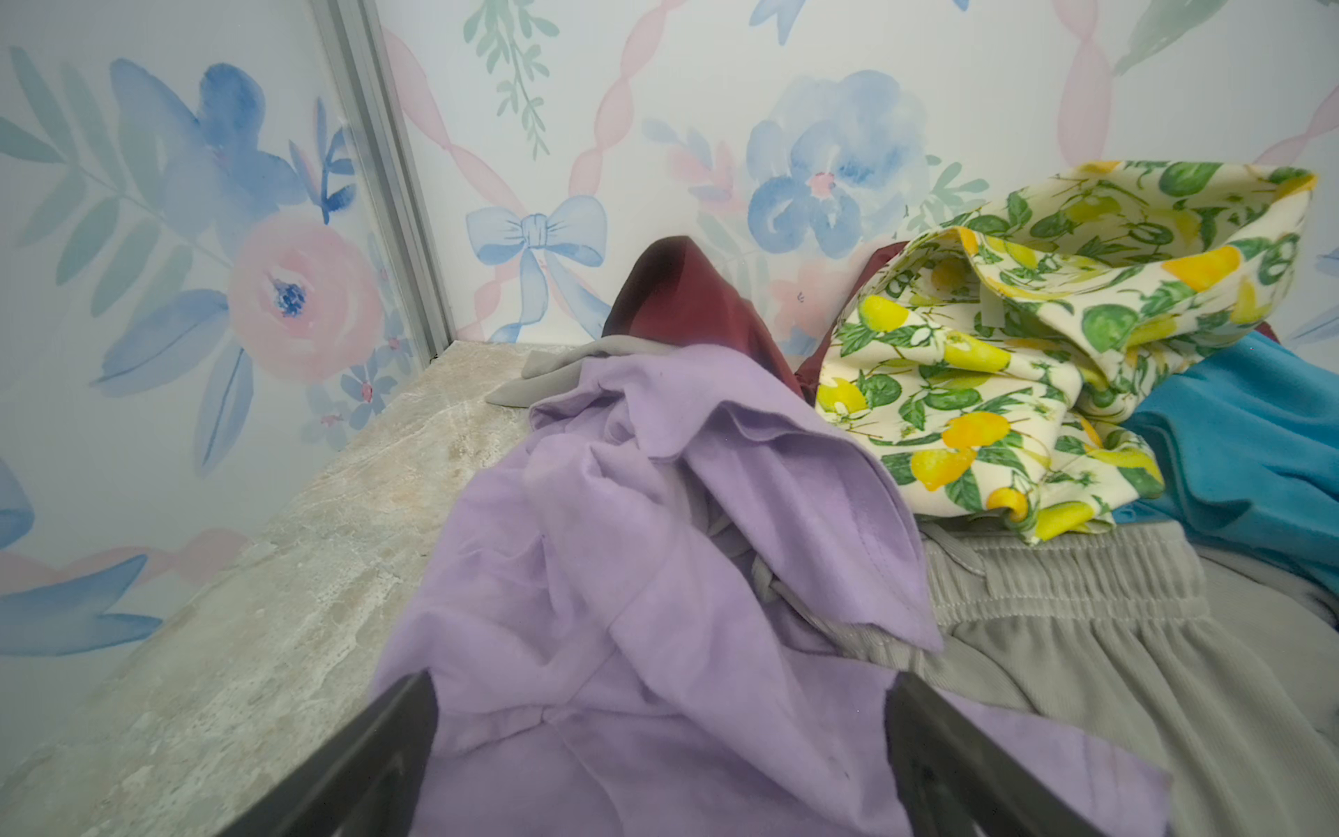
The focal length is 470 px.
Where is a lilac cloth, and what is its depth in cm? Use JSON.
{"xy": [704, 702], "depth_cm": 14.8}
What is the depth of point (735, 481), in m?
0.19
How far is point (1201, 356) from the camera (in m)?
0.24
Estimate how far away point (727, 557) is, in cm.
18.2
